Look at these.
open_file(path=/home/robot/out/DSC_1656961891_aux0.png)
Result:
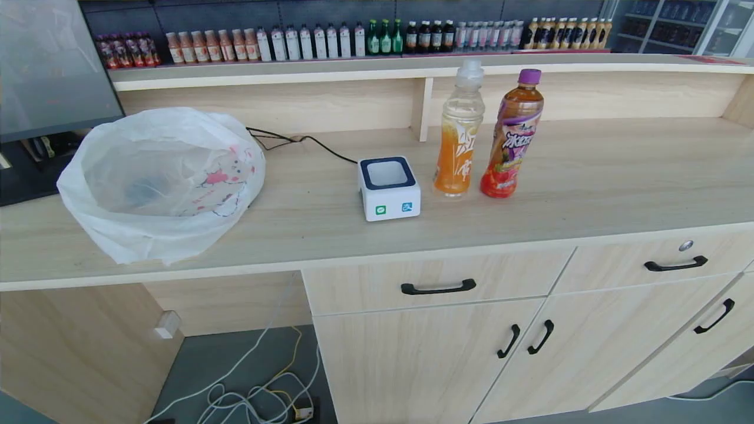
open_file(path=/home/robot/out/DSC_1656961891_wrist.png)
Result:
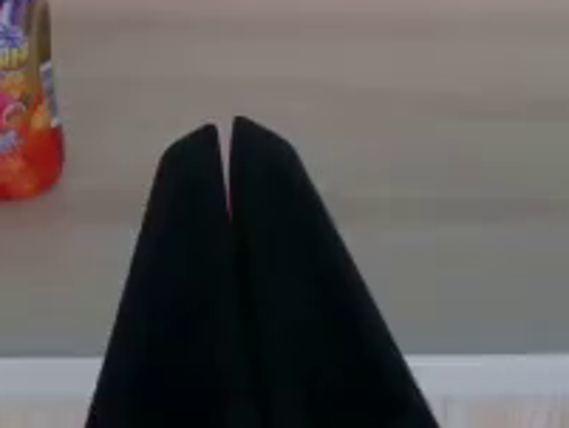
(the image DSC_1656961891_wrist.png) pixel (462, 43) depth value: 27.5 inches
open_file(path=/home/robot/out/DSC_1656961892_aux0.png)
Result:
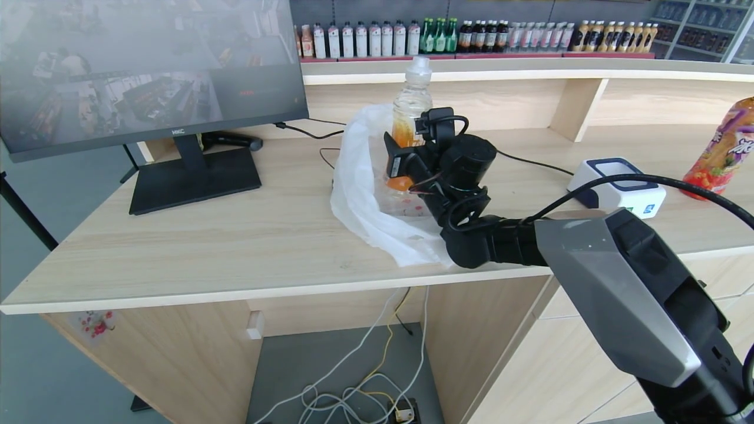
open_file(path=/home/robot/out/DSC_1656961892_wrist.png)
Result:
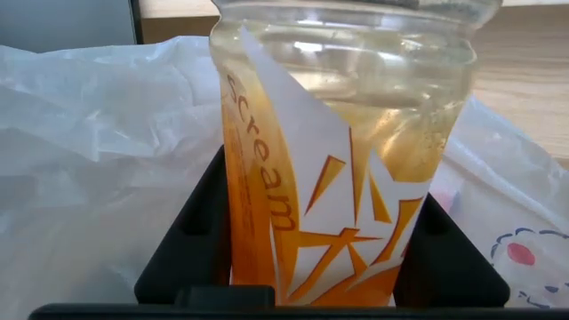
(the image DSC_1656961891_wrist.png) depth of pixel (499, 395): 16.8 inches
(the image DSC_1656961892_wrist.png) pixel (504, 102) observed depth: 12.6 inches
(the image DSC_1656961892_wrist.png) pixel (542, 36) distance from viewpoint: 11.2 inches
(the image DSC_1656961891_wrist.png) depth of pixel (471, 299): 17.8 inches
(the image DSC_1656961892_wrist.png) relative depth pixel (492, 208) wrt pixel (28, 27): -4.1 inches
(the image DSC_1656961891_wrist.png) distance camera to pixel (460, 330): 17.1 inches
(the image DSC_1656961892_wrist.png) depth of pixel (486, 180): 5.7 inches
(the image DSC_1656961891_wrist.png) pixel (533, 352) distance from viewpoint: 16.8 inches
